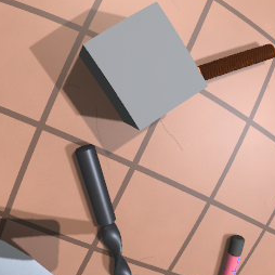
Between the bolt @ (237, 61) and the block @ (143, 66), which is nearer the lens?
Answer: the block
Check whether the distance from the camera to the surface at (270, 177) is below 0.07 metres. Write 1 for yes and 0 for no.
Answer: 0
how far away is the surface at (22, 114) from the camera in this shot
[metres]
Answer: 0.129 metres
